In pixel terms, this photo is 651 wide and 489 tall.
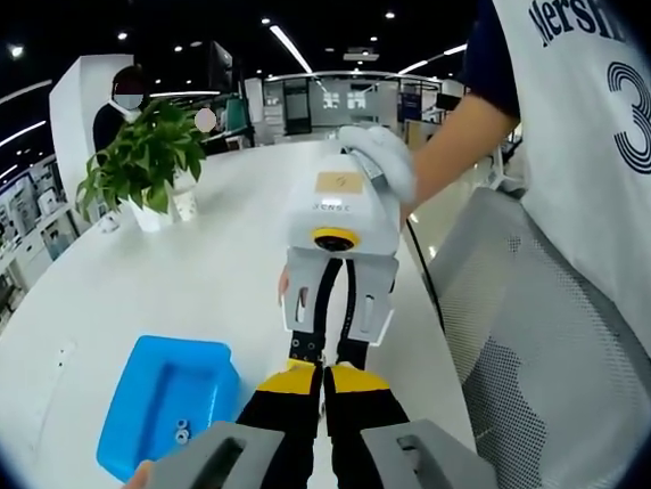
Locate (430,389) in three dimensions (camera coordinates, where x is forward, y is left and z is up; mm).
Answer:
(199, -111, -148)

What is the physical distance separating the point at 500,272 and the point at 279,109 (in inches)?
241.77

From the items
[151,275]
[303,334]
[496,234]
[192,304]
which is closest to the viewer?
[303,334]

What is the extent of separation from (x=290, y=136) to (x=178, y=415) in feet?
20.043

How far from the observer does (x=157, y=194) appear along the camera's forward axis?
0.453 m

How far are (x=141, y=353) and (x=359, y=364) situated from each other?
0.773ft

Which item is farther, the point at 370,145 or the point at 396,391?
the point at 396,391

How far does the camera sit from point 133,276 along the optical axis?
1.242ft

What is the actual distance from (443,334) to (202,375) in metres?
0.291

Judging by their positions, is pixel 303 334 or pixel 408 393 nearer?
pixel 303 334

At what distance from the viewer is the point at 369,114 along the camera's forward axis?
207.42 inches

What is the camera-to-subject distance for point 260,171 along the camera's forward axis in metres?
0.962

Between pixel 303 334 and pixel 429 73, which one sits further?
pixel 429 73

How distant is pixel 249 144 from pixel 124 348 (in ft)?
5.783

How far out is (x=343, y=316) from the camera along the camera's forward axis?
0.970 feet

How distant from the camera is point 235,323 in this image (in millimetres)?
289

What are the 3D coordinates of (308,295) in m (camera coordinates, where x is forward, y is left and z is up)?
(0.178, 0.012, -0.039)

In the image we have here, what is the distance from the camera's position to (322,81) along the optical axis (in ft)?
15.986

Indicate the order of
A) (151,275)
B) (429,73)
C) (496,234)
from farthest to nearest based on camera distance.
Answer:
(429,73), (151,275), (496,234)

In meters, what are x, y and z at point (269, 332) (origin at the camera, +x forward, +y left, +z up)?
(0.277, 0.069, -0.108)

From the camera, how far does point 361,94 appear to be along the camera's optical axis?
502.4 centimetres

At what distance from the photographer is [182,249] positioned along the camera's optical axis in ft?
1.498

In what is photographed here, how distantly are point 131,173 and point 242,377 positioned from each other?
0.503 metres
